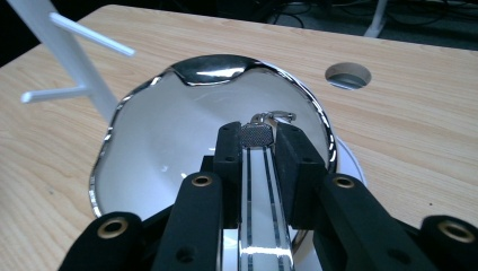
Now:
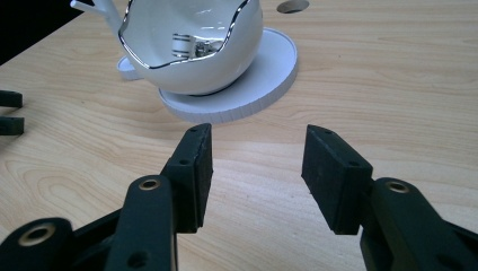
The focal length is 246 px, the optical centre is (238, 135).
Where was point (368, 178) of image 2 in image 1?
on the gripper
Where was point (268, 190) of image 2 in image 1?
out of view
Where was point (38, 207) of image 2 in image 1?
out of view
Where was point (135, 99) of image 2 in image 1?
hidden
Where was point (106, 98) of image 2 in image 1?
[83, 195]
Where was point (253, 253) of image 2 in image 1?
out of view
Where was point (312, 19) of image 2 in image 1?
[379, 109]
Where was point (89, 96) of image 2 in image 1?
[61, 182]
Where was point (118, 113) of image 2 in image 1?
hidden
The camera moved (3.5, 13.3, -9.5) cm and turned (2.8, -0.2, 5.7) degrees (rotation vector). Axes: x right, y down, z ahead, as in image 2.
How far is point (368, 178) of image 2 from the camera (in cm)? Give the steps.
Match in image 1: it moves with the camera, so can't triangulate
Depth by eye: about 7.2 cm
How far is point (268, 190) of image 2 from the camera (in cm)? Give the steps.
Match in image 1: out of view, so can't triangulate
Depth by eye: about 18.7 cm
